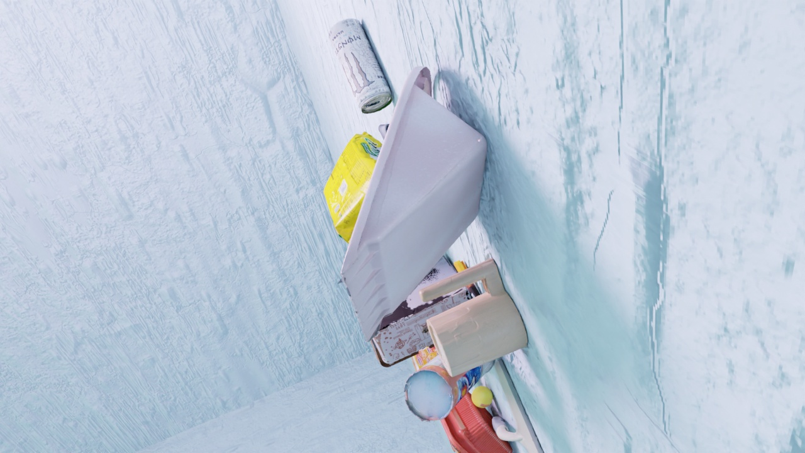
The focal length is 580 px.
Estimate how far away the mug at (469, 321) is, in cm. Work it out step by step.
Opposite edges: (453, 274), (491, 361)
Real size parallel to the image plane ≈ 12.0 cm
Size in the image = √((491 - 453)² + (361 - 274)²) = 95 px
Depth = focal length × real size / size in the image = 580 × 12.0 / 95 = 73.3 cm
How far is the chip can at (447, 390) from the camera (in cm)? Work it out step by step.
Opposite edges: (490, 361), (435, 420)
Real size parallel to the image plane ≈ 11.6 cm
Size in the image = √((490 - 435)² + (420 - 361)²) = 81 px
Depth = focal length × real size / size in the image = 580 × 11.6 / 81 = 83.1 cm
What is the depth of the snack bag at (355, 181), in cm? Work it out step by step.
Opposite edges: (370, 134), (336, 232)
Real size parallel to the image plane ≈ 18.8 cm
Size in the image = √((370 - 336)² + (232 - 134)²) = 104 px
Depth = focal length × real size / size in the image = 580 × 18.8 / 104 = 104.8 cm
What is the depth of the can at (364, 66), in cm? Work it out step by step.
Opposite edges: (340, 21), (380, 110)
Real size parallel to the image plane ≈ 15.7 cm
Size in the image = √((380 - 340)² + (110 - 21)²) = 98 px
Depth = focal length × real size / size in the image = 580 × 15.7 / 98 = 92.9 cm
